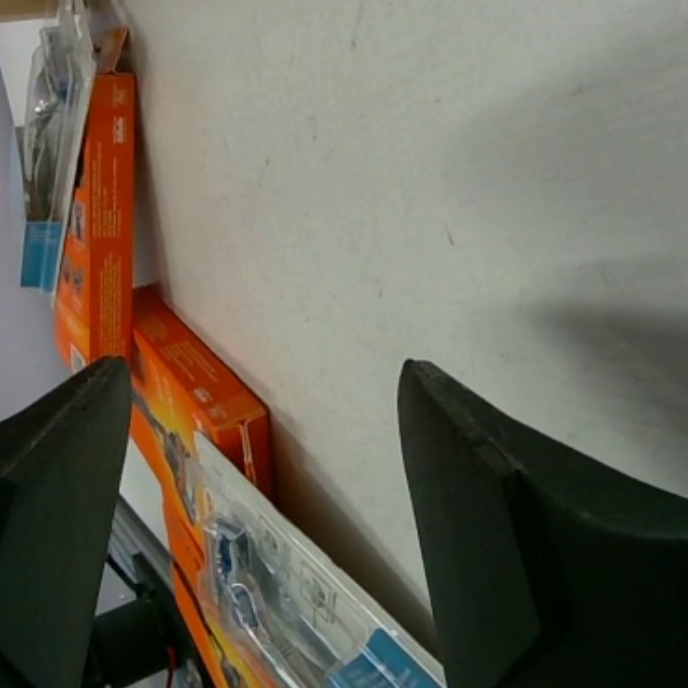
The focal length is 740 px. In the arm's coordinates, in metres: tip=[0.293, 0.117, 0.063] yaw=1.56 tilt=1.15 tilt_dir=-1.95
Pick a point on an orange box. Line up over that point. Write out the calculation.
Orange box: pixel (187, 392)
Spot straight below the gripper: (474, 295)
Gap right in the picture ≈ -0.135 m
Gap up in the picture ≈ -0.122 m
Picture right, in the arm's axes = (cos(yaw), sin(yaw)) = (cos(1.56), sin(1.56)) = (0.011, 1.000)
Picture up, in the arm's axes = (-sin(yaw), cos(yaw)) = (-1.000, 0.011)
Move = gap right × picture right + gap up × picture up = -0.135 × (0.011, 1.000) + (-0.122) × (-1.000, 0.011) = (0.121, -0.136) m
Target = tip + move = (0.293, 0.117) + (0.121, -0.136) = (0.414, -0.019) m
Distance to move = √(0.121² + (-0.136)²) = 0.182 m
Lined up to begin with (within 0.02 m)? 0.182 ≥ 0.02, so no
